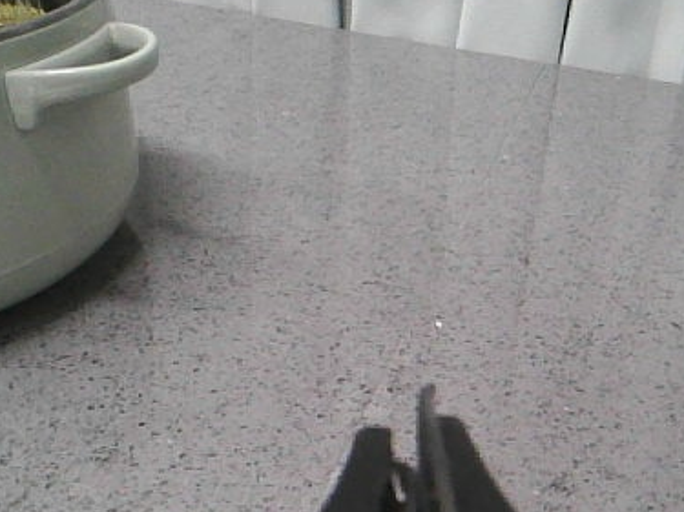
Q1. How far is the point at x=528, y=235 from where the picture was taken? A rough figure will do. Answer in a sentence.
A1. The point at x=528, y=235 appears at a camera distance of 508 millimetres.

Q2. Based on this photo, what's the distance between the point at x=62, y=305 and the point at x=644, y=454? A rough figure will do. Answer in a sentence.
A2. The Euclidean distance from the point at x=62, y=305 to the point at x=644, y=454 measures 271 millimetres.

Q3. Between the point at x=62, y=305 and the point at x=190, y=75, what's closest to the camera? Answer in a sentence.
A3. Checking the point at x=62, y=305 against the point at x=190, y=75, the one with less depth is the point at x=62, y=305.

Q4. Distance of the point at x=378, y=59 from camera < 300 millimetres? Reply YES or NO.
A4. NO

Q5. I'd like the distance from the camera to the point at x=498, y=339. A rough figure will do. Answer in a sentence.
A5. Looking through the camera, the point at x=498, y=339 is about 422 millimetres away.

Q6. Estimate depth: the point at x=371, y=157. A rough figure will do. Tell me briefly.
A6. The depth at the point at x=371, y=157 is 587 millimetres.

